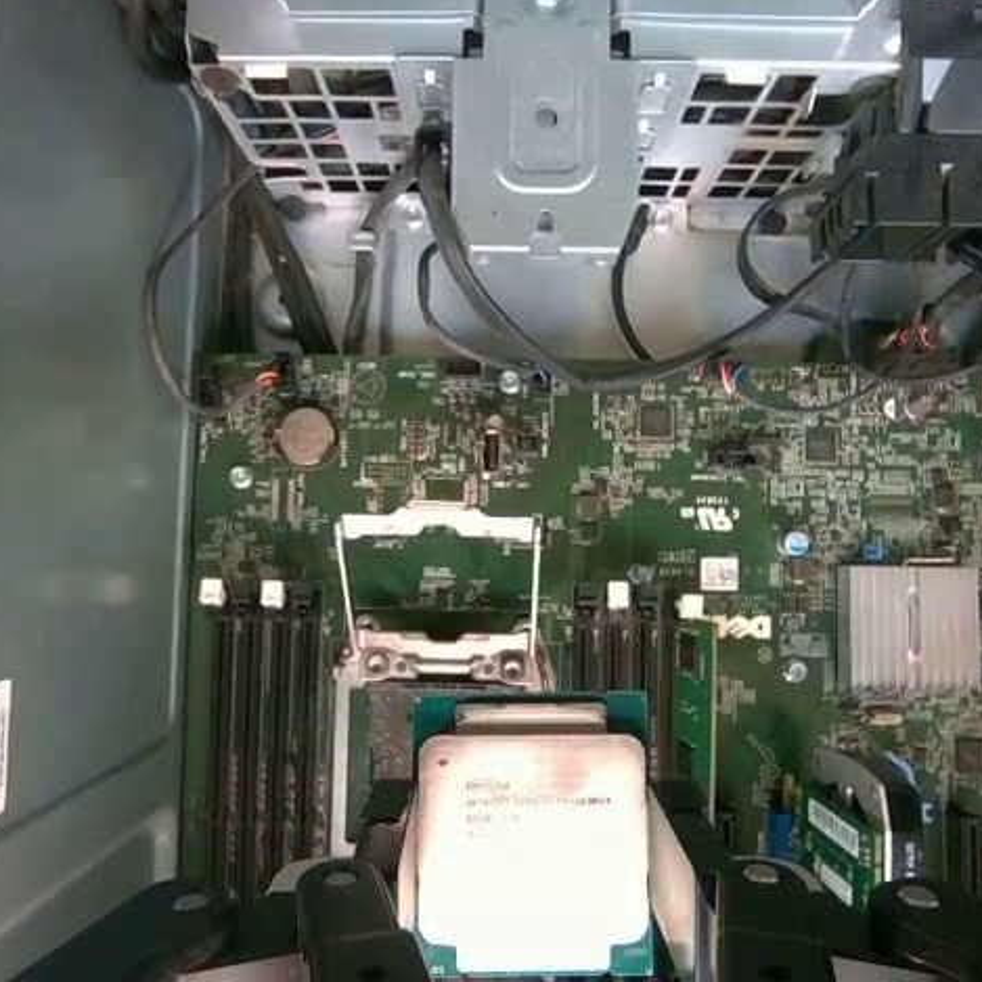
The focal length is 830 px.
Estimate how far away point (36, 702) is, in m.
0.201
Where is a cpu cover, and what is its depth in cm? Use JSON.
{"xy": [442, 526], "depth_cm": 28.8}
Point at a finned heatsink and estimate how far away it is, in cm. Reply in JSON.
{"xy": [909, 629], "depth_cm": 27.7}
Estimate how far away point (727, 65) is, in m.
0.222
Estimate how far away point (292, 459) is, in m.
0.290
